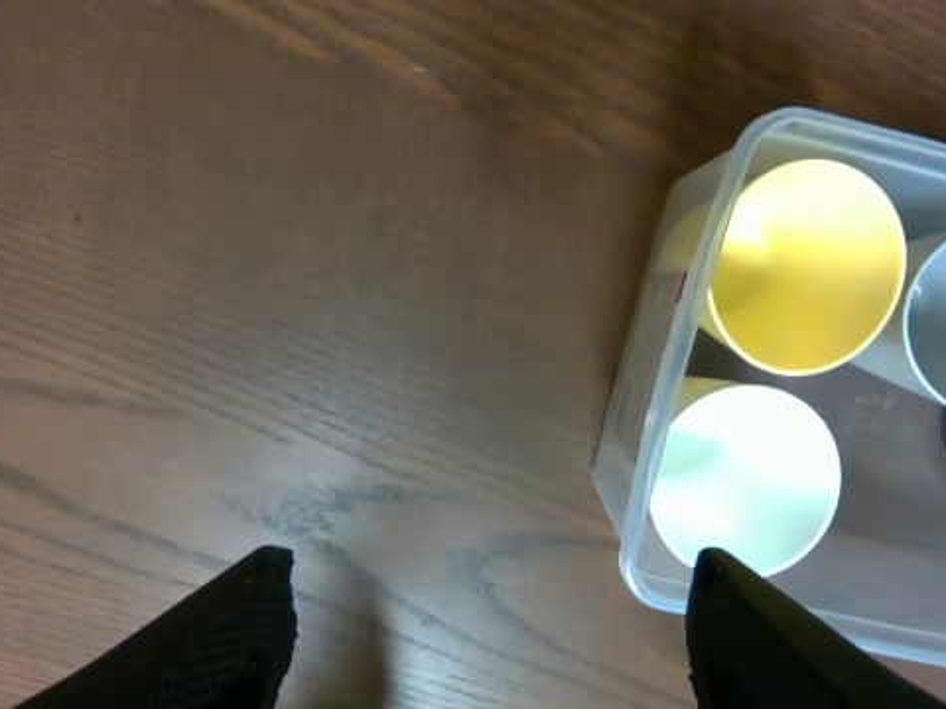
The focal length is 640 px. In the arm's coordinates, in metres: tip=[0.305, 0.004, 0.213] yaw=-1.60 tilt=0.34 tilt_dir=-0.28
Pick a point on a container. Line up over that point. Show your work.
Container: at (917, 580)
Going straight down, the gripper lands at: (440, 366)
Gap right in the image ~ 0.266 m
Gap up in the image ~ -0.119 m
Image right, in the arm's axes = (cos(yaw), sin(yaw)) = (cos(-1.60), sin(-1.60)) = (-0.029, -1.000)
Image up, in the arm's axes = (-sin(yaw), cos(yaw)) = (1.000, -0.029)
Move = gap right * image right + gap up * image up = 0.266 * (-0.029, -1.000) + (-0.119) * (1.000, -0.029) = (-0.127, -0.263) m
Target = tip + move = (0.305, 0.004) + (-0.127, -0.263) = (0.178, -0.259) m
Length of the move = sqrt((-0.127)**2 + (-0.263)**2) = 0.292 m
Lined up before the move (within 0.02 m)? 0.292 >= 0.02, so no
